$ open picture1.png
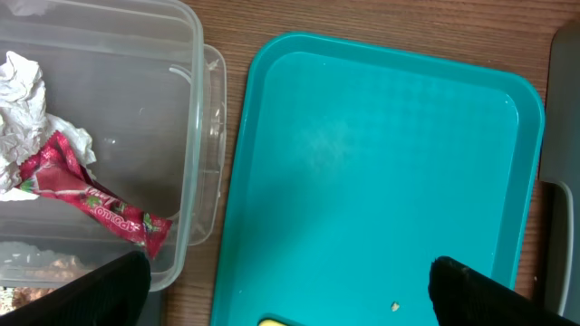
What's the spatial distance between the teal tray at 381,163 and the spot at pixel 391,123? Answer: approximately 0.042m
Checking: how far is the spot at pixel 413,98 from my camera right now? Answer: approximately 0.303m
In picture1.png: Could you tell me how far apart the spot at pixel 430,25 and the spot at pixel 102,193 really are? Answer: approximately 0.341m
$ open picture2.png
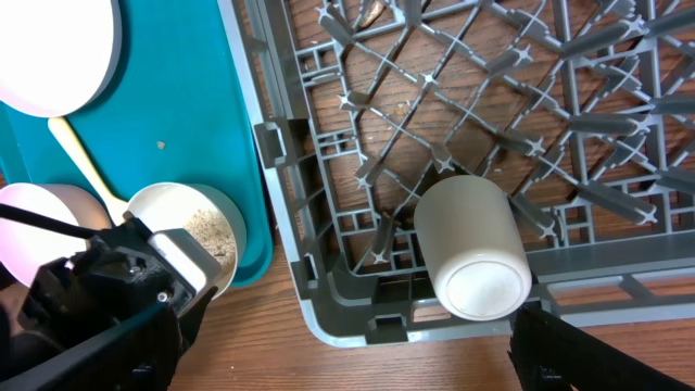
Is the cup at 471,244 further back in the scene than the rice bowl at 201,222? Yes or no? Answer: no
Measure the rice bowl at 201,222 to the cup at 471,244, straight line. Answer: approximately 0.260m
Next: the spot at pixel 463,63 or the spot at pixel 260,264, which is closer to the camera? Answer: the spot at pixel 463,63
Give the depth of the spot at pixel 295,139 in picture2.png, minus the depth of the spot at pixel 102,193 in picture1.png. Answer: 0.061m
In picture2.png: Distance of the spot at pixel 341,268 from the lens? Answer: approximately 0.308m
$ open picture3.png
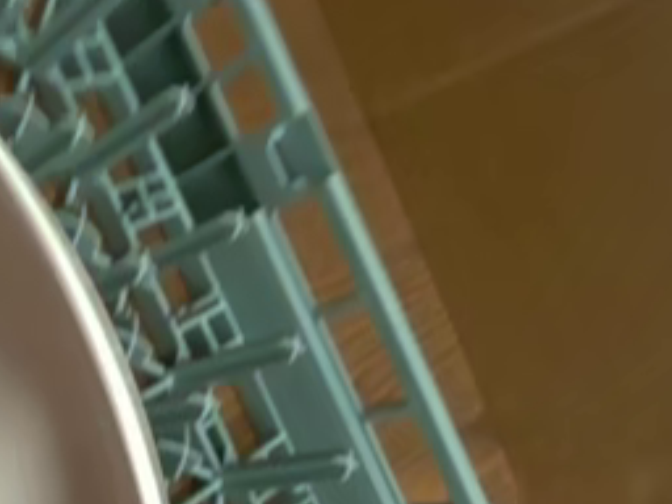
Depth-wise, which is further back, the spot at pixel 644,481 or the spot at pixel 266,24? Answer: the spot at pixel 644,481
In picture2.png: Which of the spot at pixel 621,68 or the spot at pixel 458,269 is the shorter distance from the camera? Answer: the spot at pixel 458,269
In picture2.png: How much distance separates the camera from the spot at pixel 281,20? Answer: approximately 0.277m
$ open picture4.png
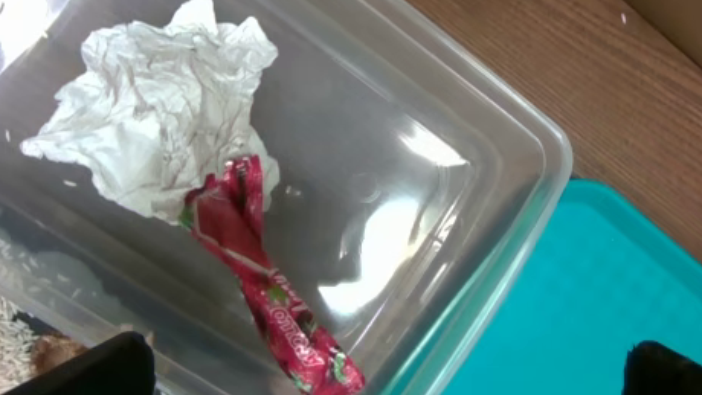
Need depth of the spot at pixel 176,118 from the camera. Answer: approximately 0.262m
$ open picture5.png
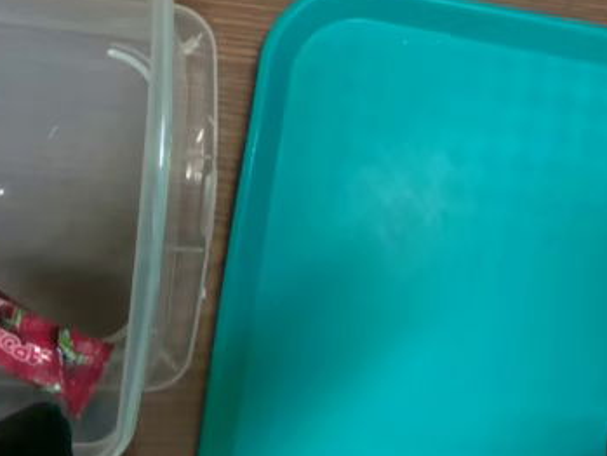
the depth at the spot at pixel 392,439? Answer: approximately 0.295m
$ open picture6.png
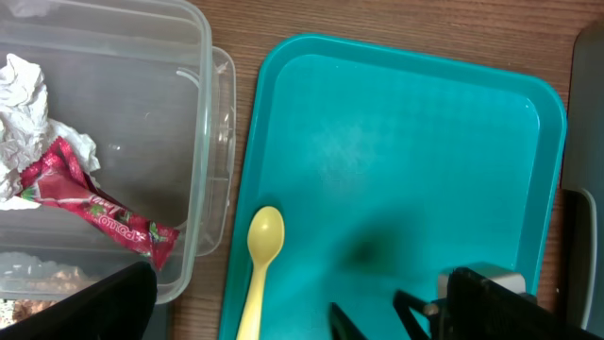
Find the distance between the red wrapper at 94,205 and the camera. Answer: approximately 0.215m
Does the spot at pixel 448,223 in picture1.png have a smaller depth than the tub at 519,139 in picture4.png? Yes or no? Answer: no
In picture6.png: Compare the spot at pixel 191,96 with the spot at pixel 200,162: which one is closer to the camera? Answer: the spot at pixel 200,162
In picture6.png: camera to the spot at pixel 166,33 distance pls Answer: approximately 0.256m
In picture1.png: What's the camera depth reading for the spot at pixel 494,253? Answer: approximately 0.315m
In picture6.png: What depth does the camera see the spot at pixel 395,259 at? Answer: approximately 0.304m
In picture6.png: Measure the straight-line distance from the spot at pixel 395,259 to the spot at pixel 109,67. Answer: approximately 0.324m
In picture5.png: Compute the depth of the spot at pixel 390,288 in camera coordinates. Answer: approximately 0.293m
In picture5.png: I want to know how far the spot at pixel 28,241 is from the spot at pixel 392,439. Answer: approximately 0.211m
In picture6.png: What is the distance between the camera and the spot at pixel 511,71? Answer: approximately 0.302m
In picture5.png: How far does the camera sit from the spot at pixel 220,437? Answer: approximately 0.289m
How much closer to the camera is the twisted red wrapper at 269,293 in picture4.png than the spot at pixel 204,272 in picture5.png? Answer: 0.050m
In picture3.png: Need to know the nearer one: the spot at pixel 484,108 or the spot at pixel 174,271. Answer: the spot at pixel 174,271
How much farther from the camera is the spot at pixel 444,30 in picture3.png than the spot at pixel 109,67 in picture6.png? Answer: 0.233m
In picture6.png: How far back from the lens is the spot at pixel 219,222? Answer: approximately 0.286m
